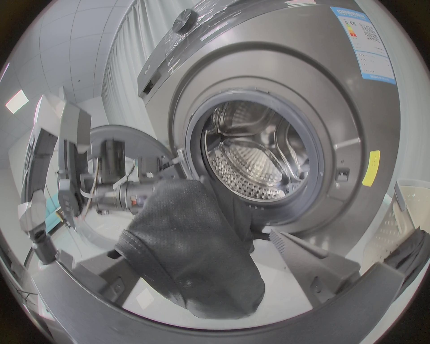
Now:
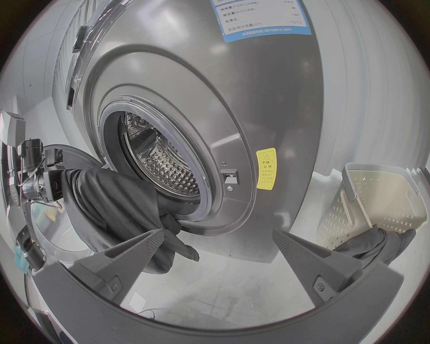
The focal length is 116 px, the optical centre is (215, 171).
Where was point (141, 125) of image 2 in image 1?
[208, 128]
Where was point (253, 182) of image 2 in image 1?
[360, 179]
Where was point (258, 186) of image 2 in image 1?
[363, 182]
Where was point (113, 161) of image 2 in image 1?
[192, 156]
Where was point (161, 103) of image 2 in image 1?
[301, 101]
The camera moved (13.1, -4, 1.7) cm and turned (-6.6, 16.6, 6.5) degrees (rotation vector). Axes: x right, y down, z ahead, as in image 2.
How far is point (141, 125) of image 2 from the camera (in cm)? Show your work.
Match in image 1: (208, 128)
Lens distortion: too large to triangulate
Depth ≈ 45.8 cm
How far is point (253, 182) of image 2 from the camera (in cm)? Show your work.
Match in image 1: (360, 179)
Lens distortion: too large to triangulate
Depth ≈ 14.0 cm
